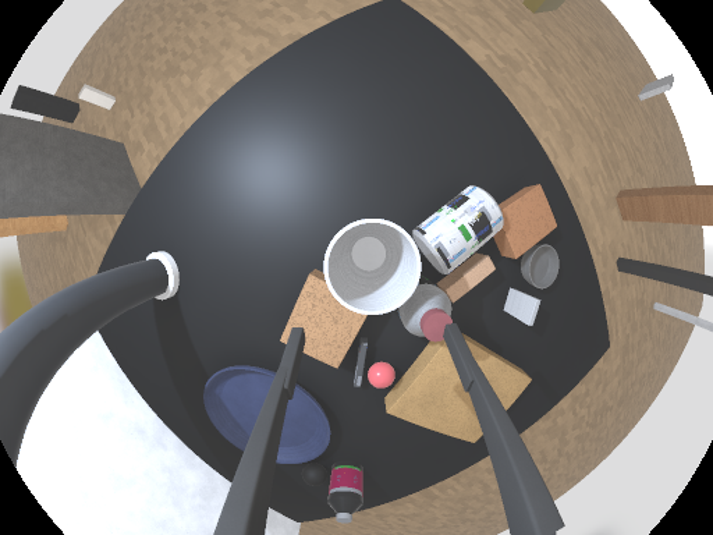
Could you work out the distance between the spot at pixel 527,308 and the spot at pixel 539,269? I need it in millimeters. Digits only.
98
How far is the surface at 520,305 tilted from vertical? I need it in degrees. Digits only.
0
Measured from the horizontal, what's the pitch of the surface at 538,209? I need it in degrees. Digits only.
0
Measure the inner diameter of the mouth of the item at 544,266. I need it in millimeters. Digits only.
69
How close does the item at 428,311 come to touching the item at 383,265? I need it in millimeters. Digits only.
12
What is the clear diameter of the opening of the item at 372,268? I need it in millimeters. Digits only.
80
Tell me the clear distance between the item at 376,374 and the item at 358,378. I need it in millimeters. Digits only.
8
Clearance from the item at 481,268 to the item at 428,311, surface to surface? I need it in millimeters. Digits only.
12
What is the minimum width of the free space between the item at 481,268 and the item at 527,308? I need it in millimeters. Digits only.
70
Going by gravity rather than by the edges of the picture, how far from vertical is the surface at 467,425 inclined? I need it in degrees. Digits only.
90
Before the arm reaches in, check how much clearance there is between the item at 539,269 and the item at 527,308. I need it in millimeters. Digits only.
23
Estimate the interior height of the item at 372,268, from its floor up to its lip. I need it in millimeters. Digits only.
134
